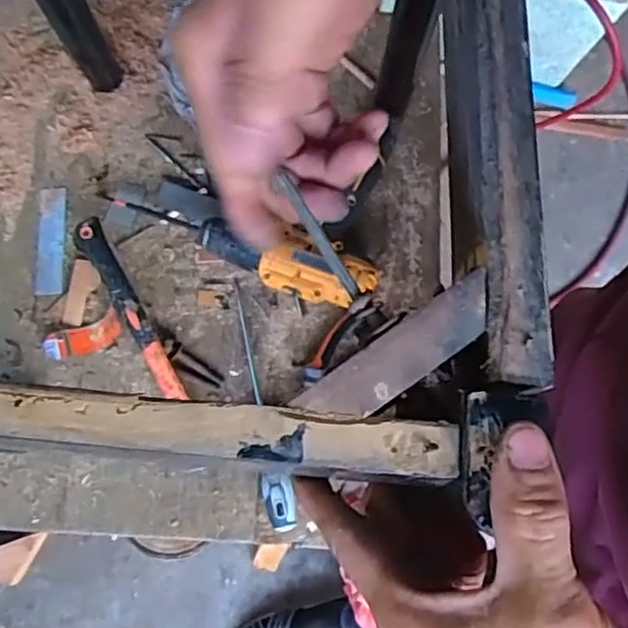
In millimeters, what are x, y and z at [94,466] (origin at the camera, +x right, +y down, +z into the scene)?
(-220, 153, 654)

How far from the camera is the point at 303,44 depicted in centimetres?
22.5

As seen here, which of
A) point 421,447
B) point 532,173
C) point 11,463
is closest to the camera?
point 421,447

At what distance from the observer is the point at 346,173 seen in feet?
0.969

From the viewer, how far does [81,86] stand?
0.745 m

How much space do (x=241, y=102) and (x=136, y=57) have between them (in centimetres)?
58.8

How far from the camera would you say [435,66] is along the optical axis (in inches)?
29.04

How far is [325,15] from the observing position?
225mm

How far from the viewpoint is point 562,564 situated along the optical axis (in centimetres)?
21.8

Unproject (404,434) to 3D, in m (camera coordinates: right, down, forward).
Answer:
(0.034, 0.045, 0.248)

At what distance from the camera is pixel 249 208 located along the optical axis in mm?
281

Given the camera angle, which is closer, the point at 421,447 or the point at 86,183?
the point at 421,447

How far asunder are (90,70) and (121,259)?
0.681 ft

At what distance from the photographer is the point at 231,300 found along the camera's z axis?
0.694m

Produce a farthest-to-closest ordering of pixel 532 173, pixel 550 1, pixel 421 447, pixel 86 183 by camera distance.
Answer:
pixel 550 1 > pixel 86 183 > pixel 532 173 > pixel 421 447

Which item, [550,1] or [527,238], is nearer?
[527,238]

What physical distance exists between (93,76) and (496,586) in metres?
0.677

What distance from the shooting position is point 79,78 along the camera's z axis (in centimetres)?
74.4

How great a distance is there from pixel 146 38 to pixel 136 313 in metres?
0.337

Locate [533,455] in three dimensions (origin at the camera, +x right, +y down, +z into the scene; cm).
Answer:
(7.7, 5.0, 23.1)

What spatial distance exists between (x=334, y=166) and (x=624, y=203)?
3.837 ft

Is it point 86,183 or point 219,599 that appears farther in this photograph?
point 219,599

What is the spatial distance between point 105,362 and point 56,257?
0.130 metres
